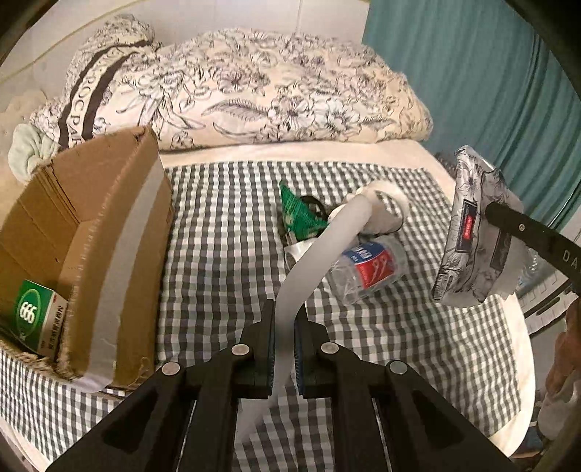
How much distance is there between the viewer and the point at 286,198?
0.278 meters

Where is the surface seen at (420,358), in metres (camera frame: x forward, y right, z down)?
(0.216, 0.166, 0.150)

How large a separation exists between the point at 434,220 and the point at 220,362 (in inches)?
16.83

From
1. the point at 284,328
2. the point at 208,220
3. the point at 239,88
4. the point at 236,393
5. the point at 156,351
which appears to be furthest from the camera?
the point at 239,88

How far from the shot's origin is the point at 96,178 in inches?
9.19

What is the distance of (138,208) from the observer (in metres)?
0.179

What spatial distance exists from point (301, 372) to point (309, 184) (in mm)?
353

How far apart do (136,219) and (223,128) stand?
0.312m

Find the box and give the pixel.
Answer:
[89,203]

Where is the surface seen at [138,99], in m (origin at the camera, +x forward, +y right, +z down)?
(0.318, -0.304, -0.288)

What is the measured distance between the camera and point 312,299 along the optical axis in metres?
0.256

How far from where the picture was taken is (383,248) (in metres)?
0.249

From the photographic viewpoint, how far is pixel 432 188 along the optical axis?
41.9 cm

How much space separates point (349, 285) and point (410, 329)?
107 mm

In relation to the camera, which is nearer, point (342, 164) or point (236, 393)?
point (236, 393)

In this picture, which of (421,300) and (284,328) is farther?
(421,300)

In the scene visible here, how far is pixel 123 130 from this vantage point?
0.666 feet

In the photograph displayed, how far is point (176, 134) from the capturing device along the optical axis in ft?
1.258

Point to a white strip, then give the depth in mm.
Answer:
[328, 236], 108 mm
